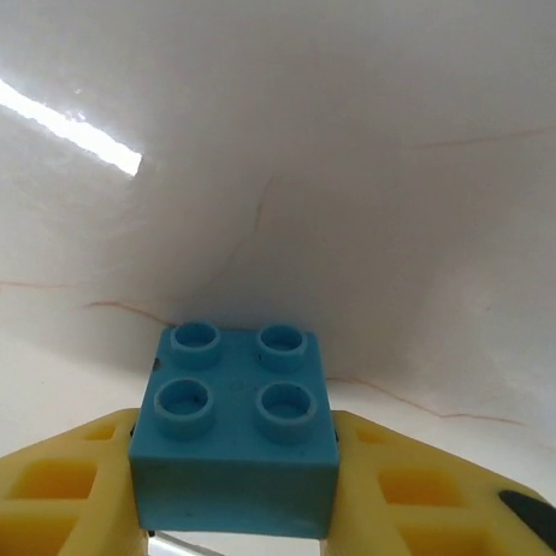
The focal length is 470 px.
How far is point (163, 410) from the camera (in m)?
0.073
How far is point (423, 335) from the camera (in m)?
0.093
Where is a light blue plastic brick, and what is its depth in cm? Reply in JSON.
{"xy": [235, 450], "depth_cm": 7.2}
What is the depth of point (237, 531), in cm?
7.7
